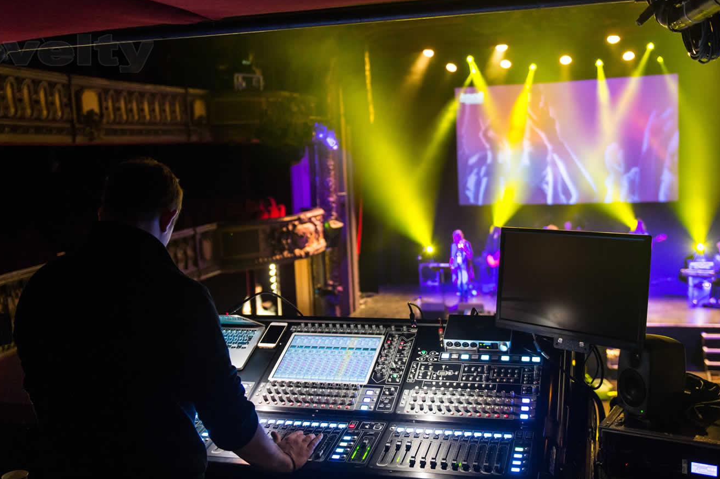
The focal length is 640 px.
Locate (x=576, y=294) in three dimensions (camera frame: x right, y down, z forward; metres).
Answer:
(0.72, 0.18, 2.13)

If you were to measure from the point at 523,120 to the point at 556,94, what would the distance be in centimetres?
73

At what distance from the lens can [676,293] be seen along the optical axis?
11.2 metres

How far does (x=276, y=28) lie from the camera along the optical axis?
2.43 meters

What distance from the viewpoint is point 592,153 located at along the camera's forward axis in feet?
37.5

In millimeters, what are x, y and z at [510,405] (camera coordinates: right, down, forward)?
(497, 547, 2109)

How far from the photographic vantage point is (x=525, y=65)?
466 inches

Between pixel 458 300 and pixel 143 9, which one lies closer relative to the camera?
pixel 143 9

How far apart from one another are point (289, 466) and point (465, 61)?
11.2 meters

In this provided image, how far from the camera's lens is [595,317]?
209 cm

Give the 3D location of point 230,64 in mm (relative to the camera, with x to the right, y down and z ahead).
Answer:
(-2007, -2712, 10073)

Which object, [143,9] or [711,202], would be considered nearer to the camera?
[143,9]

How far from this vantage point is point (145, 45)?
323 inches

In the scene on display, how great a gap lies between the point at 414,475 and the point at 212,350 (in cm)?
78

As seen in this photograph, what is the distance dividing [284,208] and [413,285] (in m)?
3.53

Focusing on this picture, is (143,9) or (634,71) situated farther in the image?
(634,71)

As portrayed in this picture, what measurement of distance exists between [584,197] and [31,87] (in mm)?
9006

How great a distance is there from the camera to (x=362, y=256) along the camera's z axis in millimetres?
13129

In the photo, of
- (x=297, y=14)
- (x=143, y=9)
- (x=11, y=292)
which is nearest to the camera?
(x=143, y=9)

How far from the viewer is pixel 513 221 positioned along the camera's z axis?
1220 centimetres

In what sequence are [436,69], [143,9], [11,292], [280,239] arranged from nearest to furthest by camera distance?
[143,9] → [11,292] → [280,239] → [436,69]

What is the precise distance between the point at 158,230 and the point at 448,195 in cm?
1145

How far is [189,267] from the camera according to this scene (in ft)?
28.1
